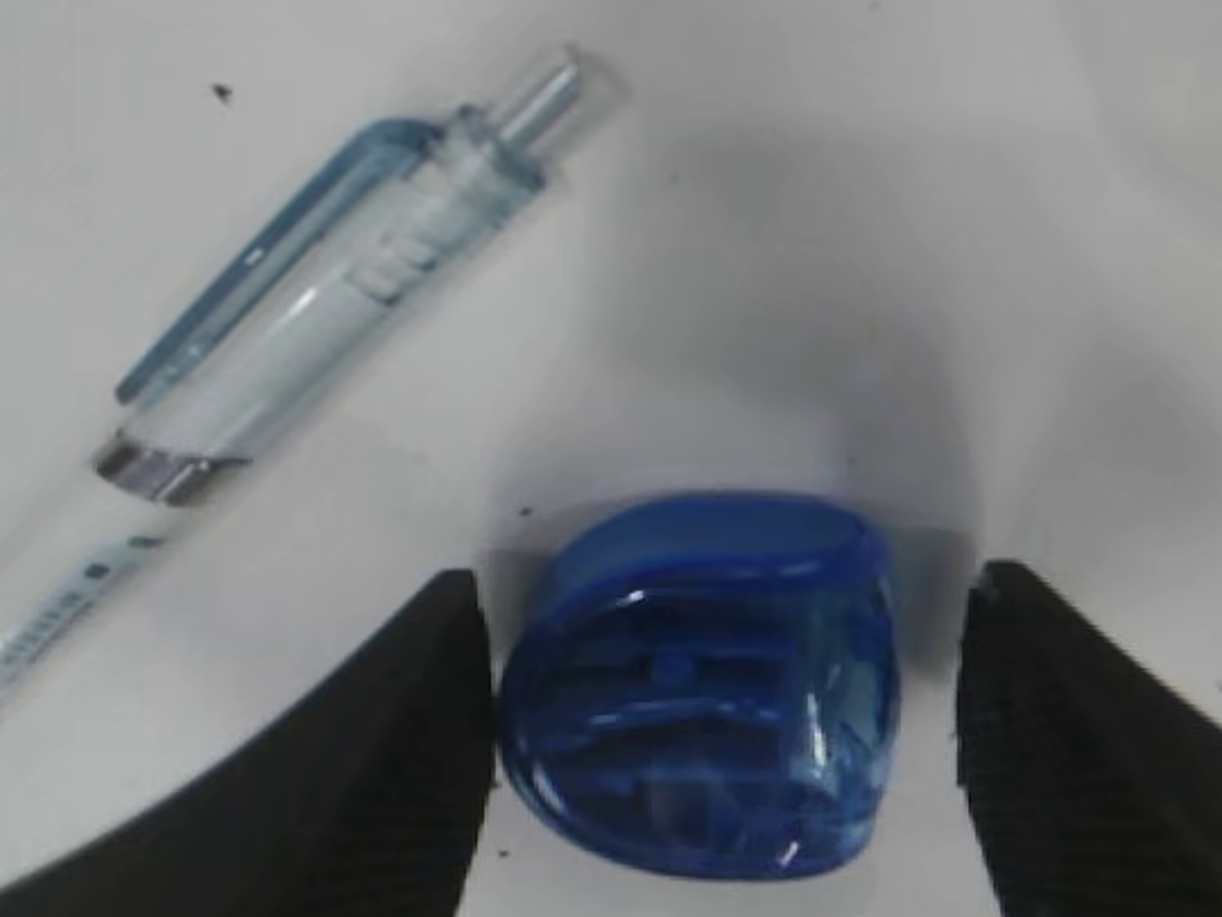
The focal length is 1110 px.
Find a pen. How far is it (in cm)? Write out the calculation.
Pixel: (415, 193)
Edges: (206, 291), (313, 404)
Apparent span = sqrt((313 - 206)**2 + (404 - 291)**2) = 156 px
Real span ~ 1.5 cm
Distance from the camera = focal length * real span / apparent span = 1110 * 1.5 / 156 = 10.7 cm
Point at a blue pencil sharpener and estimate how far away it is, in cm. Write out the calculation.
Pixel: (702, 700)
Edges: (503, 686), (899, 686)
Apparent span = 899 - 503 = 396 px
Real span ~ 4.0 cm
Distance from the camera = focal length * real span / apparent span = 1110 * 4.0 / 396 = 11.2 cm
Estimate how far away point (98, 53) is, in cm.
11.0
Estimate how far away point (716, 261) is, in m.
0.116
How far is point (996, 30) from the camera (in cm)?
11.0
